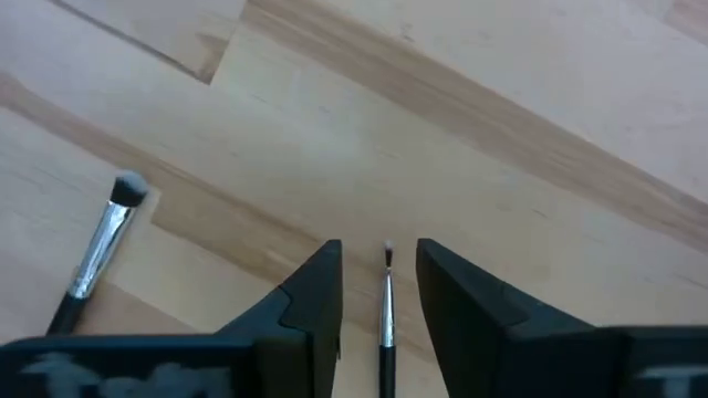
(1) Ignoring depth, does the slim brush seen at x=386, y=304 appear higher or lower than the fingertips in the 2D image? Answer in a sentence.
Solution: The slim brush seen at x=386, y=304 is lower in the 2D image.
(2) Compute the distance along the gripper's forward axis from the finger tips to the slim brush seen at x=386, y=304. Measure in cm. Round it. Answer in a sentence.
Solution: The approach depth from the fingertips to the slim brush seen at x=386, y=304 is about 2 centimetres.
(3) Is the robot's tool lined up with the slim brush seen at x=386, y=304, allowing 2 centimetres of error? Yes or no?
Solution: no
